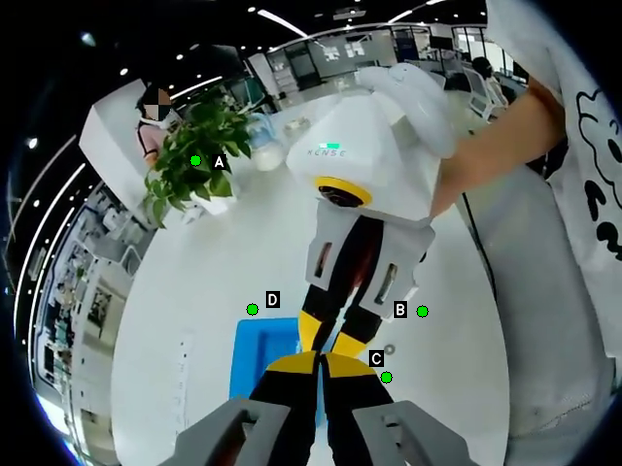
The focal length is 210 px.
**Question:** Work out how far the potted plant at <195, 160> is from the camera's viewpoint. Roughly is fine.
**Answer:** About 38cm

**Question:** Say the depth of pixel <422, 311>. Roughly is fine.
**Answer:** About 27cm

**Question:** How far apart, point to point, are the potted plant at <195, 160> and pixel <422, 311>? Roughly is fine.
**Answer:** About 55cm

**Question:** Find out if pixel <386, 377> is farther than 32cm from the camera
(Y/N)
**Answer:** N

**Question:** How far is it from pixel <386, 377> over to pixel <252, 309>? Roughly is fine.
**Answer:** About 27cm

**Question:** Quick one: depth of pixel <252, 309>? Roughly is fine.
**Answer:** About 37cm

